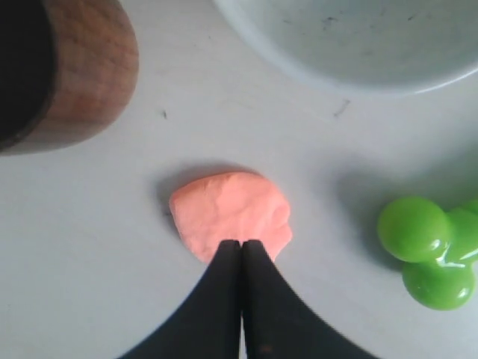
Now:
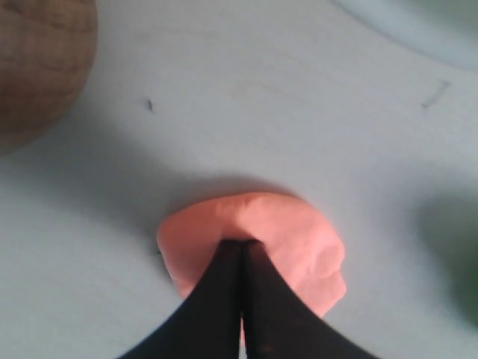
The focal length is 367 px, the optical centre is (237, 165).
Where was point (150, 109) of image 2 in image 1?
[165, 117]
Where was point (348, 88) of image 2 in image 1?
[287, 104]
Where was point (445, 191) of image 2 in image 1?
[351, 168]
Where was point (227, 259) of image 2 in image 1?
on the gripper
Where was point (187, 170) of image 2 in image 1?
[188, 157]
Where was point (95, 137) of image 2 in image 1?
[129, 136]
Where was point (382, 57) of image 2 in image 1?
[306, 86]
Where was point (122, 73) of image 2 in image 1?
[149, 95]
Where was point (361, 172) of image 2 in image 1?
[299, 156]
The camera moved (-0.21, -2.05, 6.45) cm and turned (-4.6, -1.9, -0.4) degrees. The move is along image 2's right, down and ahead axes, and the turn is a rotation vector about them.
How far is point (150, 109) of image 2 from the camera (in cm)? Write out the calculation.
Match in image 1: (165, 117)
Lens distortion: small
Corrected for the turn = (165, 117) rotated by (4.6, 1.9, 0.4) degrees = (177, 87)
Shift in x = 177 - 150 = 27 px
Pixels from centre = 177 - 237 = -60 px
Depth = (focal length * move right - pixels from centre * move ahead) / shift = (367 * (-0.21) - (-60) * 6.45) / 27 = (-77.07 - (-387)) / 27 = 309.93 / 27 = 11.5 cm
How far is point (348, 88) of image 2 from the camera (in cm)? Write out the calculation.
Match in image 1: (287, 104)
Lens distortion: small
Corrected for the turn = (287, 104) rotated by (4.6, 1.9, 0.4) degrees = (301, 73)
Shift in x = 301 - 348 = -47 px
Pixels from centre = 301 - 237 = 64 px
Depth = (focal length * move right - pixels from centre * move ahead) / shift = (367 * (-0.21) - 64 * 6.45) / (-47) = (-77.07 - 412.8) / (-47) = -489.87 / (-47) = 10.4 cm
